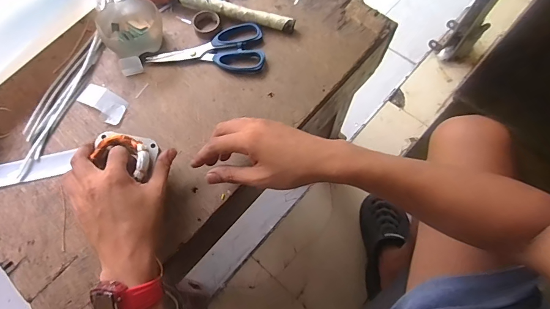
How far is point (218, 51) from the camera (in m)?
0.533
